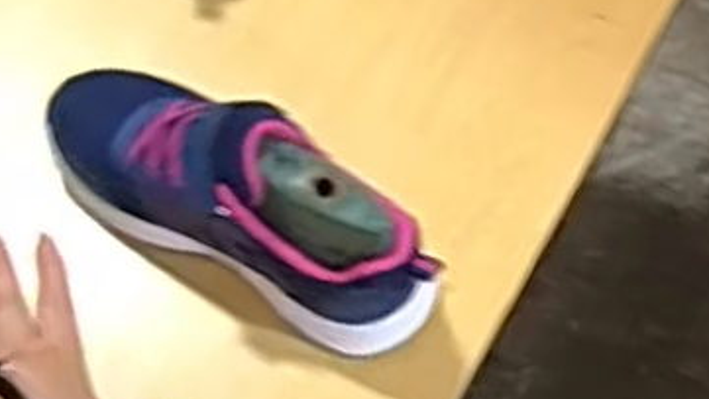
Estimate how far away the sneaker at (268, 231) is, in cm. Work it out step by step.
Opposite edges: (53, 92), (435, 304)
Actual size parallel to the image plane ≈ 23.6 cm
Apparent size = √((435 - 53)² + (304 - 92)²) = 437 px
Focal length ≈ 1300 px
Depth = focal length · actual size / apparent size = 1300 · 23.6 / 437 = 70.2 cm
